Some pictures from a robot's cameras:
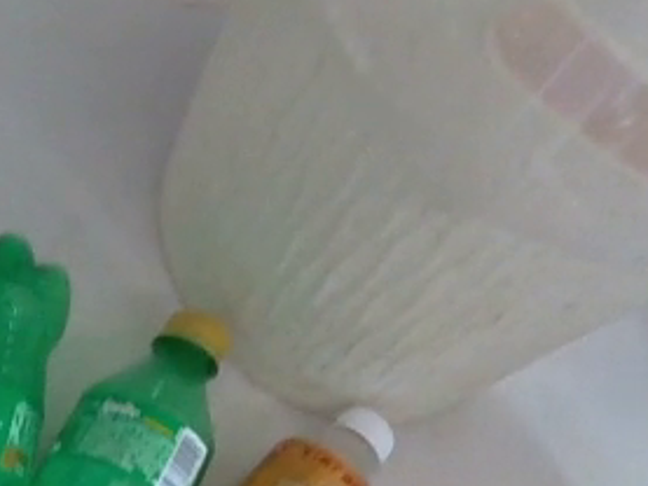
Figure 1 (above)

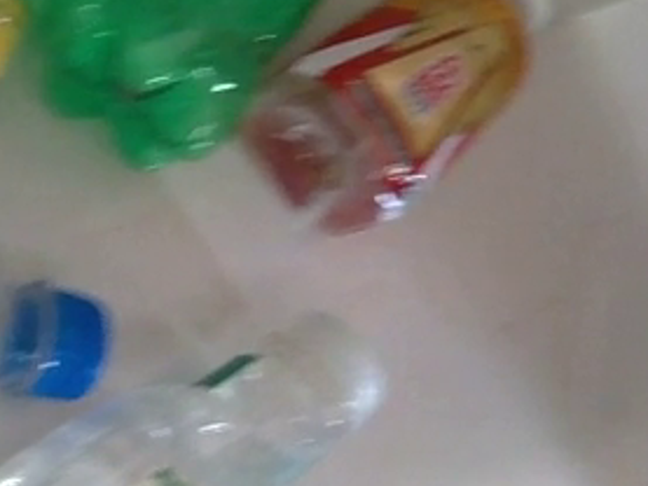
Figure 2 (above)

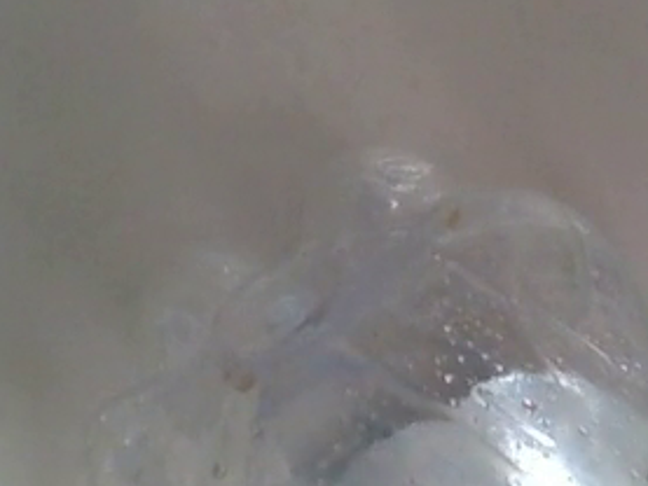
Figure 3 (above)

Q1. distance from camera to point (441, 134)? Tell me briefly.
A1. Approximately 13.4 centimetres.

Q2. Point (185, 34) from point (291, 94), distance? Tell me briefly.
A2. roughly 1.6 centimetres

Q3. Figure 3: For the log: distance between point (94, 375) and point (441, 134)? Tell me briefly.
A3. Somewhere around 5.9 centimetres.

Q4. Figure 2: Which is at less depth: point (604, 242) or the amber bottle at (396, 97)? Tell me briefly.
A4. The amber bottle at (396, 97) is nearer.

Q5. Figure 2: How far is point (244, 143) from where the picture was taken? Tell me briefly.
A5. That's 32.0 centimetres.

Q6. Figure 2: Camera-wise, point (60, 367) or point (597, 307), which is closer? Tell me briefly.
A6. That would be point (60, 367).

